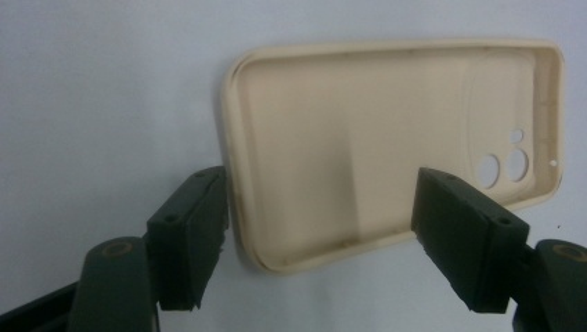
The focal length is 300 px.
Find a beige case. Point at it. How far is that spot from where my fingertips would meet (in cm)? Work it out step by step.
Where the fingertips would meet: at (316, 183), depth ≈ 11.2 cm
Beige case: at (349, 114), depth ≈ 12.3 cm
Forward = object depth − fingertip depth = 12.3 − 11.2 = 1.1 cm
Right of the fingertips ≈ 1.4 cm
Down from the fingertips ≈ -2.8 cm
Distance = √(forward² + right² + down²) = √(1.1² + 1.4² + (-2.8)²) = 3.3 cm
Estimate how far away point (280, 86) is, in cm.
11.3
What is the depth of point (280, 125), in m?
0.12
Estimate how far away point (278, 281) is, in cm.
12.2
